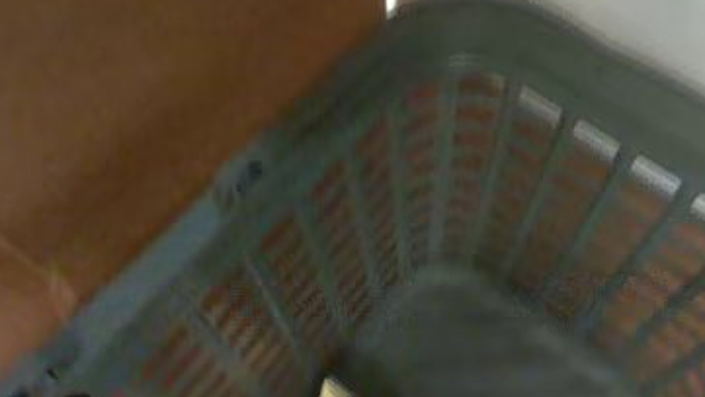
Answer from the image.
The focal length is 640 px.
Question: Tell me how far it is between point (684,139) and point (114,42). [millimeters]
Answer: Best guess: 344 millimeters.

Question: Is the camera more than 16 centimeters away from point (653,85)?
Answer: Yes.

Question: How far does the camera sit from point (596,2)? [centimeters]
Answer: The depth is 48.7 centimeters.

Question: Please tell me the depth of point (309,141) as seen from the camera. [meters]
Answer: That's 0.290 meters.

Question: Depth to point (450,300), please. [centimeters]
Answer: Somewhere near 50.0 centimeters.

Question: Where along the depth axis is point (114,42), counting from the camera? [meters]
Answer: Somewhere near 0.422 meters.

